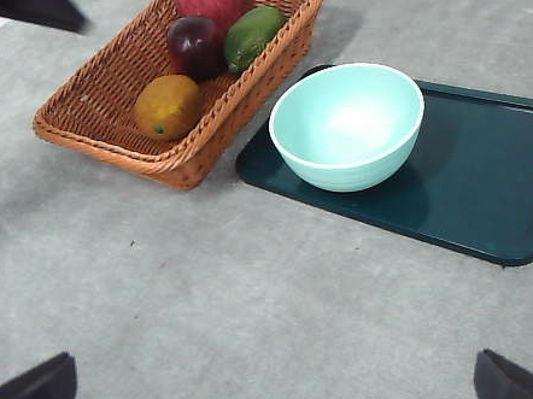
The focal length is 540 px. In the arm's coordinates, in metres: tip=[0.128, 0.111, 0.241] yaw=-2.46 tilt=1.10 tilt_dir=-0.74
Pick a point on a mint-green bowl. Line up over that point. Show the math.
Mint-green bowl: at (349, 123)
Going straight down, the gripper lands: below the picture
Gap right in the picture ≈ 0.009 m
Gap up in the picture ≈ 0.326 m
Picture right, in the arm's axes = (cos(yaw), sin(yaw)) = (cos(-2.46), sin(-2.46)) = (-0.777, -0.630)
Picture up, in the arm's axes = (-sin(yaw), cos(yaw)) = (0.630, -0.777)
Move = gap right × picture right + gap up × picture up = 0.009 × (-0.777, -0.630) + 0.326 × (0.630, -0.777) = (0.198, -0.259) m
New position = tip + move = (0.128, 0.111) + (0.198, -0.259) = (0.326, -0.148) m
Distance to move = √(0.198² + (-0.259)²) = 0.326 m
Lined up before the move (within 0.02 m)? 0.326 ≥ 0.02, so no
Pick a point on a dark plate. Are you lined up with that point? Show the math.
Dark plate: at (507, 181)
Going straight down, the gripper lands: below the picture
Gap right in the picture ≈ 0.119 m
Gap up in the picture ≈ 0.245 m
Picture right, in the arm's axes = (cos(yaw), sin(yaw)) = (cos(-2.46), sin(-2.46)) = (-0.777, -0.630)
Picture up, in the arm's axes = (-sin(yaw), cos(yaw)) = (0.630, -0.777)
Move = gap right × picture right + gap up × picture up = 0.119 × (-0.777, -0.630) + 0.245 × (0.630, -0.777) = (0.062, -0.265) m
New position = tip + move = (0.128, 0.111) + (0.062, -0.265) = (0.190, -0.154) m
Distance to move = √(0.062² + (-0.265)²) = 0.272 m
Lined up (within 0.02 m)? 0.272 ≥ 0.02, so no
